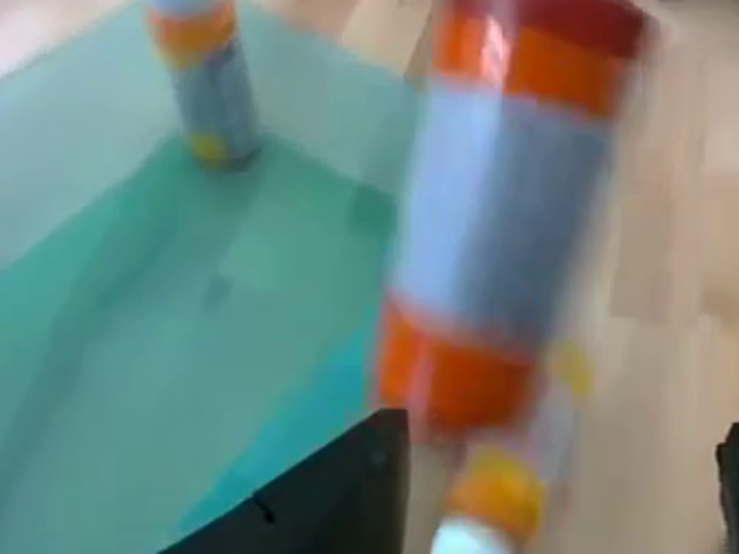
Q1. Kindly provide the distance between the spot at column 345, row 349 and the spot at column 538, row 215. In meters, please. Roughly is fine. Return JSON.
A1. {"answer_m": 0.20}

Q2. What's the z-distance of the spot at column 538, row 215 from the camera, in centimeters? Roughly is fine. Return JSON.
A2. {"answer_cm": 11}

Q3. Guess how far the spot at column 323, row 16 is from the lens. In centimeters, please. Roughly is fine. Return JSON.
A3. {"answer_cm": 45}

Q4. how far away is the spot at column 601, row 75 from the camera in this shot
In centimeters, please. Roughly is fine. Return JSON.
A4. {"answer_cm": 11}

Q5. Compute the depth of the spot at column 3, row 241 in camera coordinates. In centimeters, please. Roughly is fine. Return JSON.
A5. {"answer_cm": 35}

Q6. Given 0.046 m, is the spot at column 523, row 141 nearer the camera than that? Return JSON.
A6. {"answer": false}

